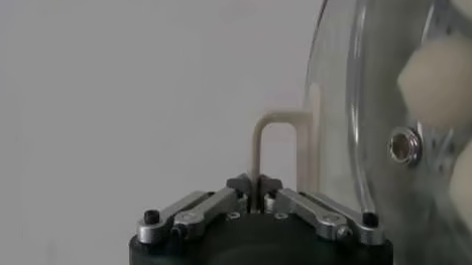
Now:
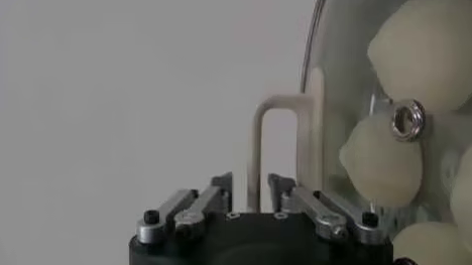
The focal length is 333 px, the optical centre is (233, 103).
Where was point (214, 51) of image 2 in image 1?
[248, 12]
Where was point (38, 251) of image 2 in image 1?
[79, 208]
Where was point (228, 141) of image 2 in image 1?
[263, 101]
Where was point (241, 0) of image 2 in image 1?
out of view
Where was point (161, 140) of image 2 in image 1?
[197, 100]
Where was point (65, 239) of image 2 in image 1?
[104, 197]
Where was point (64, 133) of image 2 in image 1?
[100, 94]
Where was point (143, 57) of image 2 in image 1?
[178, 18]
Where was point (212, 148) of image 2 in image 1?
[247, 108]
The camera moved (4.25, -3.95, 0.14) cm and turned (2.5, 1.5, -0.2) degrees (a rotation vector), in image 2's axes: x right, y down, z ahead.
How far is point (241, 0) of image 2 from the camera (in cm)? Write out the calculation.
In image 1: out of view, so can't triangulate
Estimated depth ~ 55.5 cm
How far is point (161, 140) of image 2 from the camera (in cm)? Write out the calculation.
In image 1: (197, 100)
Lens distortion: small
Corrected for the turn = (197, 100) rotated by (-2.5, -1.5, 0.2) degrees = (188, 114)
Shift in x = 188 - 161 = 27 px
Pixels from centre = 188 - 233 = -45 px
Depth = (focal length * move right - pixels from centre * move ahead) / shift = (333 * 4.25 - (-45) * 0.14) / 27 = (1415.25 - (-6.3)) / 27 = 1421.55 / 27 = 52.6 cm
